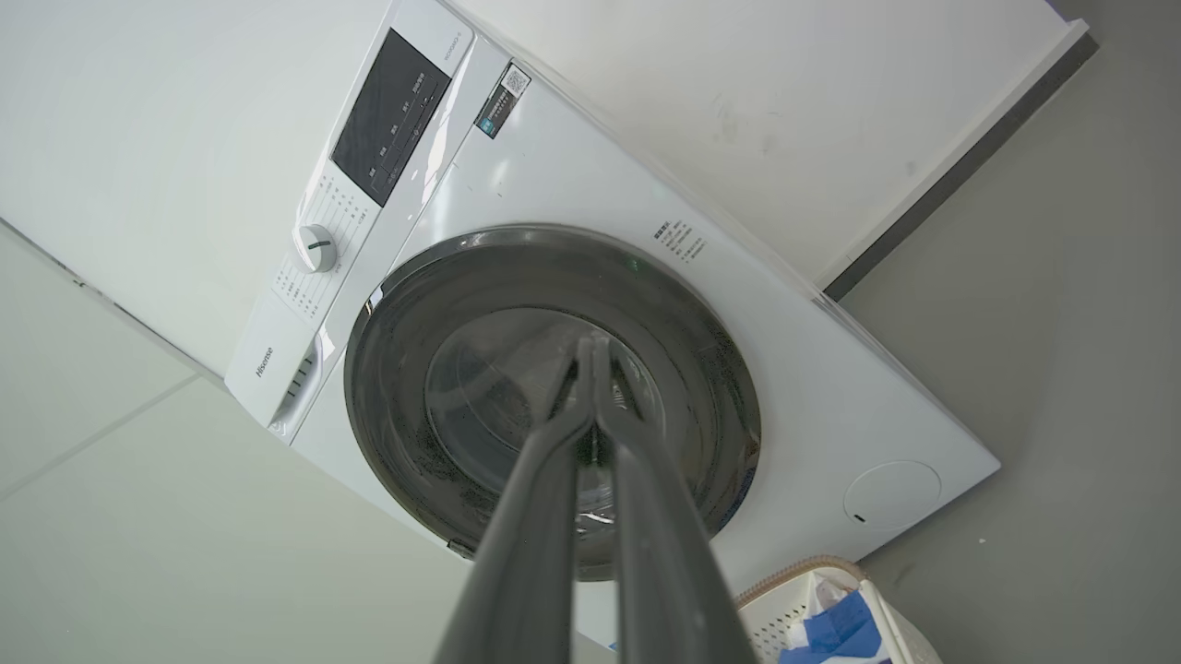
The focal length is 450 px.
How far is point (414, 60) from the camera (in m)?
0.432
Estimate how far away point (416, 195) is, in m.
0.474
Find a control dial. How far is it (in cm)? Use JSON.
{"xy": [314, 238], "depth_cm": 51.3}
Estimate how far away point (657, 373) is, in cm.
49.1
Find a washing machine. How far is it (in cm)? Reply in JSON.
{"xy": [494, 241], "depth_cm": 43.0}
